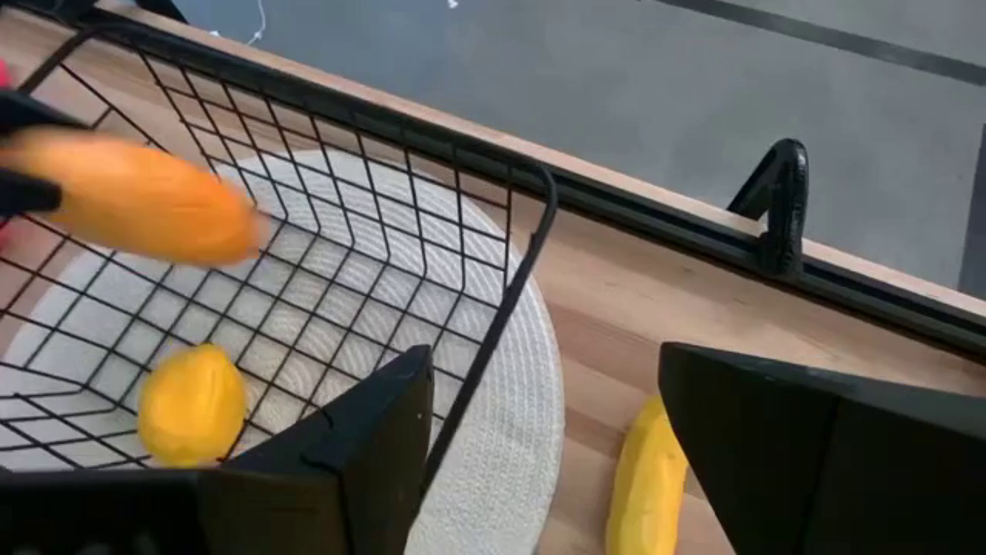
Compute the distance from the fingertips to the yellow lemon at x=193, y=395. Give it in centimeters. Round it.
25 cm
